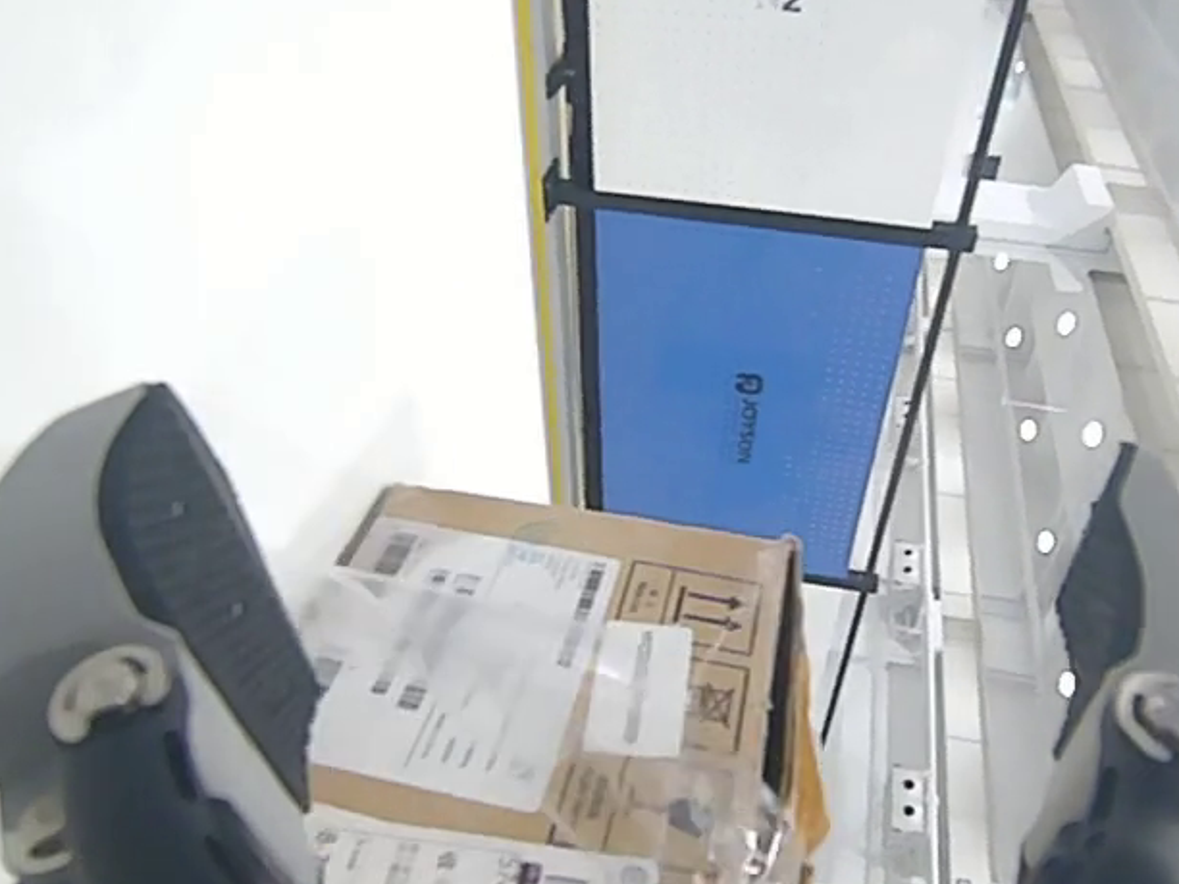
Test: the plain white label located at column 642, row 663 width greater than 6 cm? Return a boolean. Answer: false
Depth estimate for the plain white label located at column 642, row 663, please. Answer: approx. 30.2 cm
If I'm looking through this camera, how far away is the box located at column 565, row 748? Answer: approx. 27.7 cm
